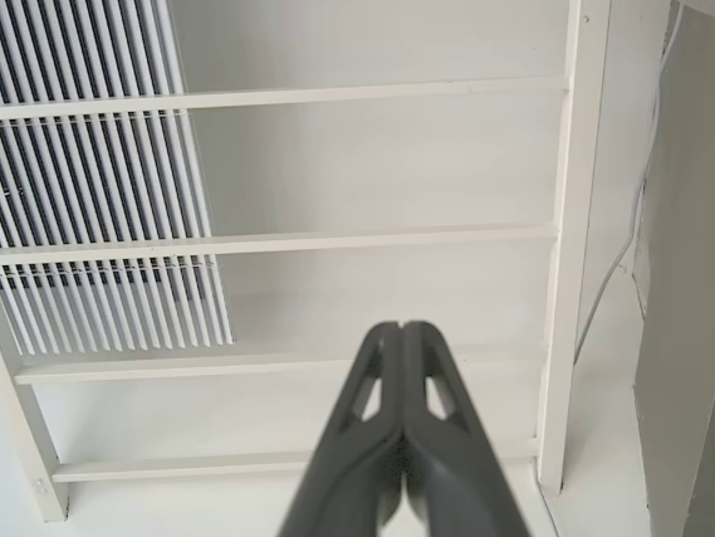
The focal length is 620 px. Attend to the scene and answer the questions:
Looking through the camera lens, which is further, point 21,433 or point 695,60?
point 21,433

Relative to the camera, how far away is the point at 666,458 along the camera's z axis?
0.911m

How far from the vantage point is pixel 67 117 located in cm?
84.7

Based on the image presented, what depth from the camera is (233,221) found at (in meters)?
1.072

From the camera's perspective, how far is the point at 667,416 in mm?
897

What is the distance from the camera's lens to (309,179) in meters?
1.042

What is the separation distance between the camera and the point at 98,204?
0.909m

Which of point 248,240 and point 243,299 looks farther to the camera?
point 243,299

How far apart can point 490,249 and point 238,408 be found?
1.730 ft

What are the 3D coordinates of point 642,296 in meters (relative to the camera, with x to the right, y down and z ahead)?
(0.473, 0.046, 1.000)

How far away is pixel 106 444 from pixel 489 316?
719 millimetres

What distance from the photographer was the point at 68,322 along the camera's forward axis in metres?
1.031

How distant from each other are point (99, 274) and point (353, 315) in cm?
42.6

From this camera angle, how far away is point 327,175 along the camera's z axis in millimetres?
1038

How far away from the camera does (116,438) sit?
1111 mm

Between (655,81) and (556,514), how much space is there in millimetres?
687

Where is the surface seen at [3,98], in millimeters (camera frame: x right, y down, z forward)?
(-460, -221, 835)

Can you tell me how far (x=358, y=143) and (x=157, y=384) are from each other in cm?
56.2

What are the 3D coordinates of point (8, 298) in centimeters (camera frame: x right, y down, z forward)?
(-54.9, 4.8, 100.4)

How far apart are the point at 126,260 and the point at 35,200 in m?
0.150
